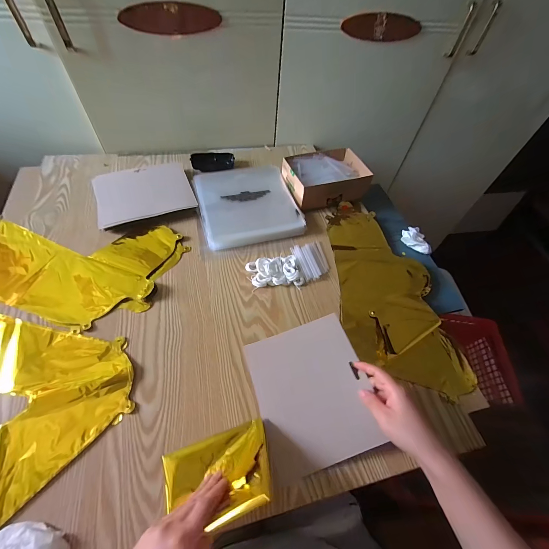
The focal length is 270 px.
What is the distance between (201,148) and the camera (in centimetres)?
77.2

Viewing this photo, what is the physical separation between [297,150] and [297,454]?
775 mm

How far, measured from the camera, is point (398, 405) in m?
0.35

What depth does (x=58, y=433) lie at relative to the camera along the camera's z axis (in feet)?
1.20

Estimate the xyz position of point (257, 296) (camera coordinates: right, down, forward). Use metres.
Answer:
(-0.032, 0.042, 0.512)

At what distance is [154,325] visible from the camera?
469 millimetres

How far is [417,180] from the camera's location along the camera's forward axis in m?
1.48

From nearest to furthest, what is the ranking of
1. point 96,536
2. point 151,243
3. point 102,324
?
point 96,536 → point 102,324 → point 151,243

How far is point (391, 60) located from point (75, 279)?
0.94 m

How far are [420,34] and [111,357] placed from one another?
1008mm

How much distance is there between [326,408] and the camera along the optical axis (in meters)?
0.40

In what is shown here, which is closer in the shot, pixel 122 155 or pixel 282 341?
pixel 282 341

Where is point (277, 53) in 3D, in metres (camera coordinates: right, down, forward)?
(0.006, -0.529, 0.650)

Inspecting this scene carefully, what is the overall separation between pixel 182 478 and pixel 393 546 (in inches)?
18.32

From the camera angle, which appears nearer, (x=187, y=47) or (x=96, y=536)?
(x=96, y=536)

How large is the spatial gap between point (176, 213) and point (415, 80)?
77.4cm

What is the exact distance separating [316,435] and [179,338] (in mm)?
261

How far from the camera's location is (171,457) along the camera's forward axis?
0.36m

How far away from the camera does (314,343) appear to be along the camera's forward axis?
42.7 centimetres

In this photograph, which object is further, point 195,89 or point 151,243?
point 195,89

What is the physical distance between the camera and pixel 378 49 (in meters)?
0.72

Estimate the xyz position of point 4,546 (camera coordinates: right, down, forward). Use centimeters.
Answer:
(-29.2, 29.4, 29.4)

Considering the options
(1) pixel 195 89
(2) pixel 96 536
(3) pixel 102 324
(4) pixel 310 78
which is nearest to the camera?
(2) pixel 96 536
